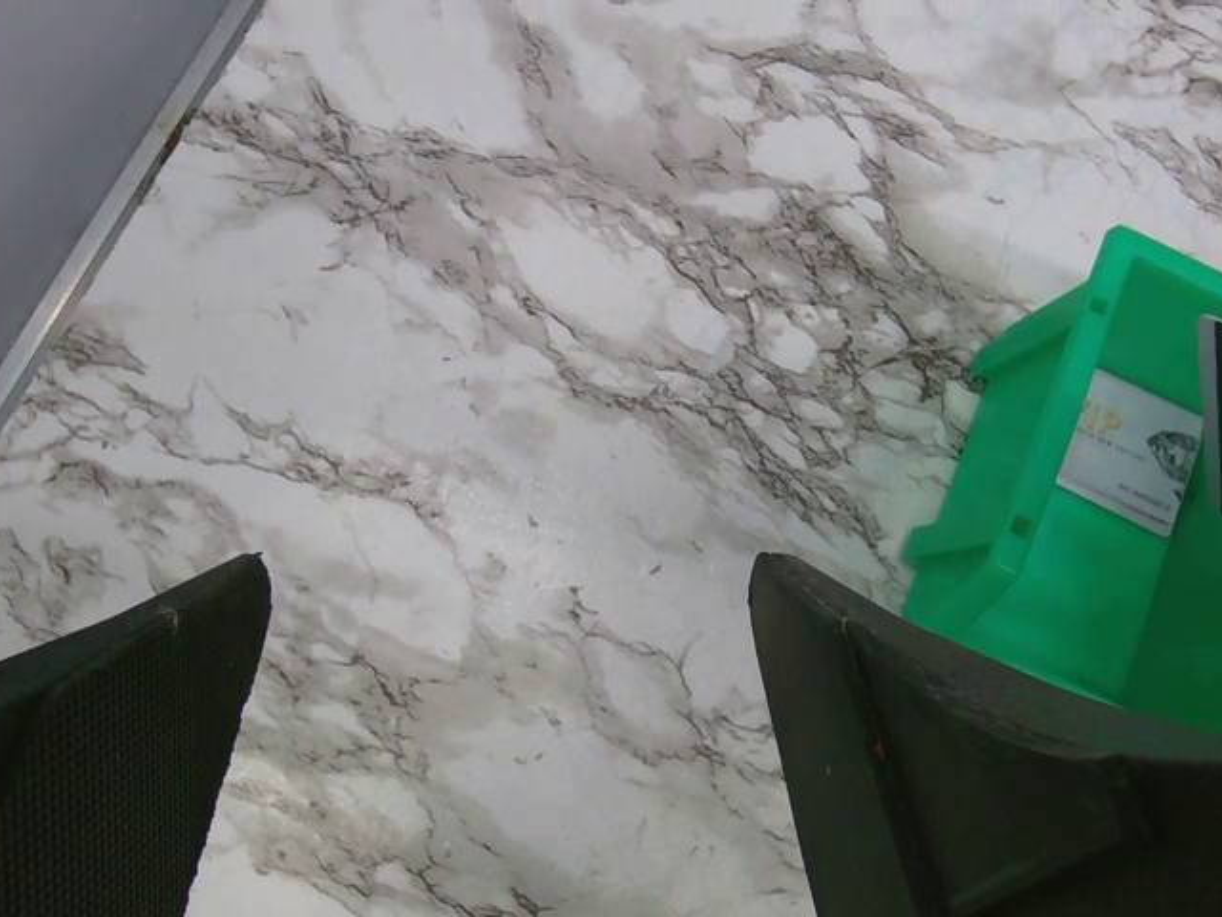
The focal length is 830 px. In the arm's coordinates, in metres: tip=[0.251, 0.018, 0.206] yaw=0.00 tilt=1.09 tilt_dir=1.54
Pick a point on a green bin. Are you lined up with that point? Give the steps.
Green bin: pixel (1186, 625)
Spot straight below the gripper: (498, 617)
Offset right in the picture ≈ 0.278 m
Offset up in the picture ≈ -0.006 m
Picture right, in the arm's axes = (cos(yaw), sin(yaw)) = (cos(0.00), sin(0.00)) = (1.000, 0.000)
Picture up, in the arm's axes = (-sin(yaw), cos(yaw)) = (0.000, 1.000)
Move = offset right · picture right + offset up · picture up = 0.278 · (1.000, 0.000) + (-0.006) · (0.000, 1.000) = (0.278, -0.006) m
New position = tip + move = (0.251, 0.018) + (0.278, -0.006) = (0.529, 0.012) m
Distance to move = √(0.278² + (-0.006)²) = 0.278 m
Lined up (within 0.02 m)? 0.278 ≥ 0.02, so no
